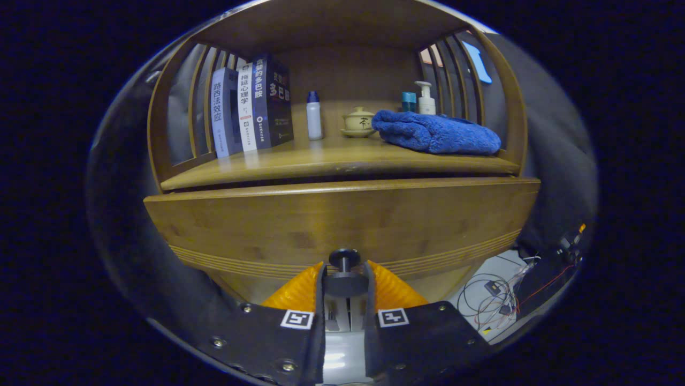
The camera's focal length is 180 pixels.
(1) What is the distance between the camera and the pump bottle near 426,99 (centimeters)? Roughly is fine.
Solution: 34
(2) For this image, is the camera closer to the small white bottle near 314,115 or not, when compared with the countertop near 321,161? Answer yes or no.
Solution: no
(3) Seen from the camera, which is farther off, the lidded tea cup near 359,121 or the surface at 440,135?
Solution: lidded tea cup near 359,121
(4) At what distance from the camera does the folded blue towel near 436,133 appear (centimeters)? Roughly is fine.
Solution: 16
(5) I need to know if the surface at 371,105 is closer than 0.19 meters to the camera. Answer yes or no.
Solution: no
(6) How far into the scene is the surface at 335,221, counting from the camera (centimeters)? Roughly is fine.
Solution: 14
